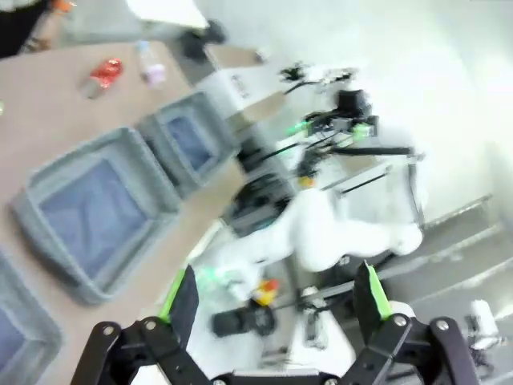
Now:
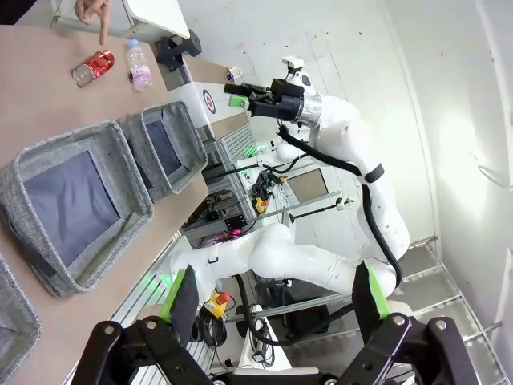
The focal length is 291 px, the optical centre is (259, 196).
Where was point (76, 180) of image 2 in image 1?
[97, 190]
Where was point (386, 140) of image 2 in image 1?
[428, 102]
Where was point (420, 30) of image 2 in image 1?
out of view
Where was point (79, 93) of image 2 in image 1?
[91, 105]
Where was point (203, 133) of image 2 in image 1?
[239, 119]
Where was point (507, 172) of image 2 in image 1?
out of view
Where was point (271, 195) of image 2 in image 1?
[316, 172]
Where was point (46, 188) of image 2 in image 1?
[66, 202]
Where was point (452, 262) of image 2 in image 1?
[508, 223]
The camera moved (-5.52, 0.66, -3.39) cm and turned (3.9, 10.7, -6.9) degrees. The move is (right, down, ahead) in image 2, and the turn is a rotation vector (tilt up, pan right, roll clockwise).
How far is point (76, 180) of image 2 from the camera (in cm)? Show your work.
Match in image 1: (97, 190)
Lens distortion: too large to triangulate
Depth ~ 47.0 cm
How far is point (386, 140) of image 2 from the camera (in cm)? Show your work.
Match in image 1: (428, 102)
Lens distortion: too large to triangulate
Depth ~ 336.2 cm
